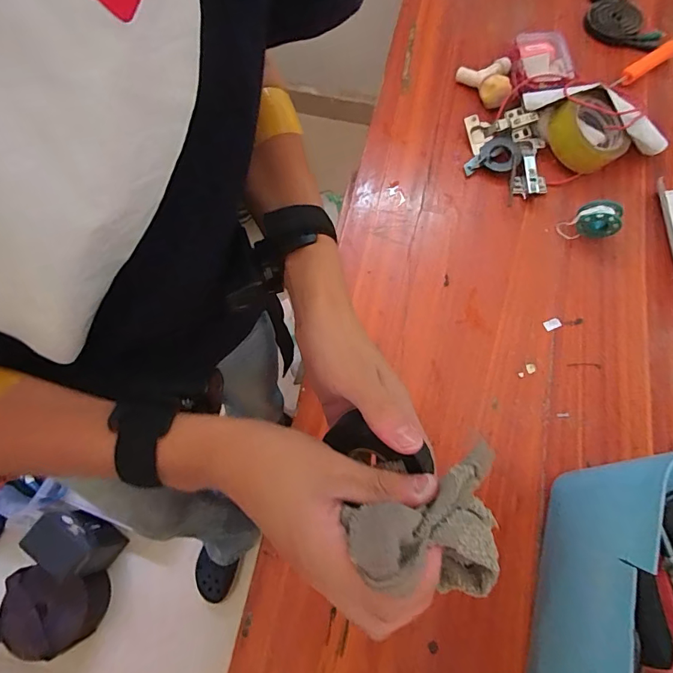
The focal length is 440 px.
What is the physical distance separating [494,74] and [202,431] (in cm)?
72.1

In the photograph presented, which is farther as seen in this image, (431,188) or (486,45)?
(486,45)

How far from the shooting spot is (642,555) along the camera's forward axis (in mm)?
308

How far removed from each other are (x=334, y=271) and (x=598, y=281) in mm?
465

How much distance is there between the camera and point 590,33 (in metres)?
0.751

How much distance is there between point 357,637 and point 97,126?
1.679ft

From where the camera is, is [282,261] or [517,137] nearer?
[282,261]

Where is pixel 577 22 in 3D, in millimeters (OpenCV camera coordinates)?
(425, -552, 768)

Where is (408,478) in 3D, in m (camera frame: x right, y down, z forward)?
(0.042, 0.082, 0.253)

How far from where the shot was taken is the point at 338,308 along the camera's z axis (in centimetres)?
30.0

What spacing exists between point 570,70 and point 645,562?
2.306 ft

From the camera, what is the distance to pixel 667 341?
0.578 m

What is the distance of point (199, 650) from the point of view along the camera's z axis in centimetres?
116.4

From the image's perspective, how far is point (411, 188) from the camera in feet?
2.108

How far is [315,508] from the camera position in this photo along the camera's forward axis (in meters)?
0.239

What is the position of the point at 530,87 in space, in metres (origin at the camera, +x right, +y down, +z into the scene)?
(0.300, -0.384, 0.673)

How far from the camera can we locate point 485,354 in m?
0.565

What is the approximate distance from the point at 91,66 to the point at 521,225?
1.916ft

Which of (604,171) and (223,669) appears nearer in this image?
(604,171)

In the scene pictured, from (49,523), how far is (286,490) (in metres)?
1.132

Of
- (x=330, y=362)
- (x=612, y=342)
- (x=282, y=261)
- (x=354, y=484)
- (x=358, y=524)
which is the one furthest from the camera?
(x=612, y=342)

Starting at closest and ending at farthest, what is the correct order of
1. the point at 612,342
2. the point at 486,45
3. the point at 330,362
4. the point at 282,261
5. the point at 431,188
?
the point at 330,362, the point at 282,261, the point at 612,342, the point at 431,188, the point at 486,45

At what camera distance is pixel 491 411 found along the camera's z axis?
0.540 metres
